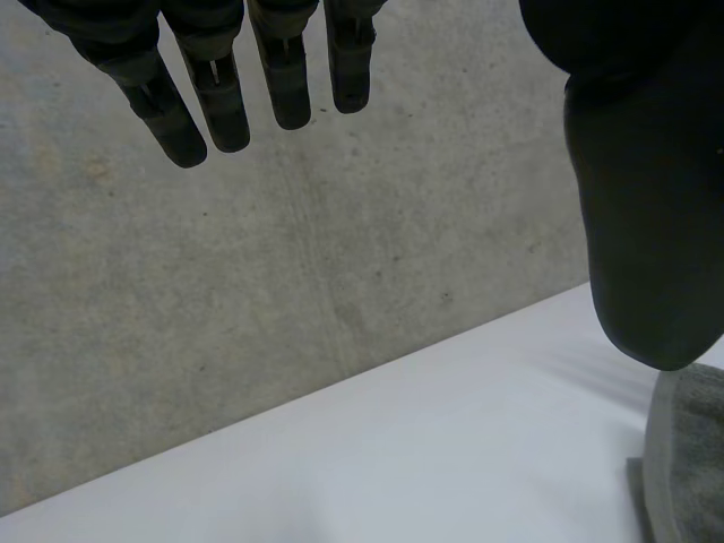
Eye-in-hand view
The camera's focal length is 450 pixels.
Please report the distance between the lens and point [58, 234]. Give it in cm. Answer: About 57.9 centimetres from the camera.
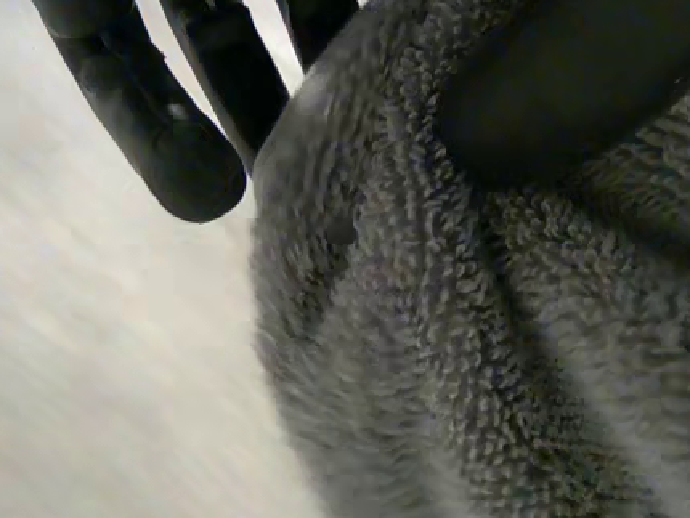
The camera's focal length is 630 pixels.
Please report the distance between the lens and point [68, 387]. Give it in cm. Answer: About 62.0 centimetres from the camera.
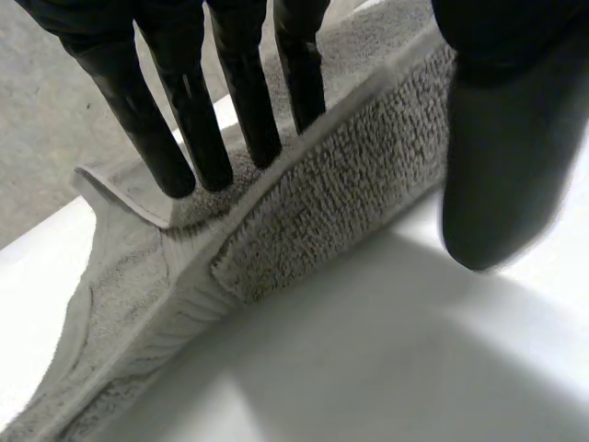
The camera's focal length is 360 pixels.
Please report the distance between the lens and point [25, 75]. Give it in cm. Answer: About 50.4 centimetres from the camera.
